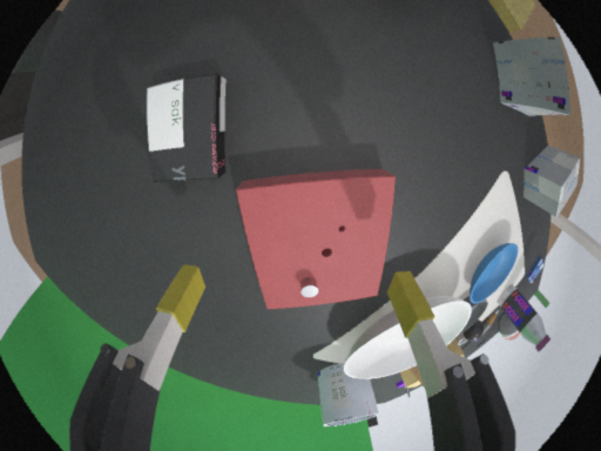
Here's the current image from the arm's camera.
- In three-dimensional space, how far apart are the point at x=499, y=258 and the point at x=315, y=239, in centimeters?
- 24.6 cm
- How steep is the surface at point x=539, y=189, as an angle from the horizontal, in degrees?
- 90 deg
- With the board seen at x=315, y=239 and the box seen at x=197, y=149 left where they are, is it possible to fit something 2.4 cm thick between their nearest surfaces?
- nope
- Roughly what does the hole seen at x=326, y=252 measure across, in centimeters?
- 0.7 cm
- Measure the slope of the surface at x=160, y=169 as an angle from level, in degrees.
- 0 deg
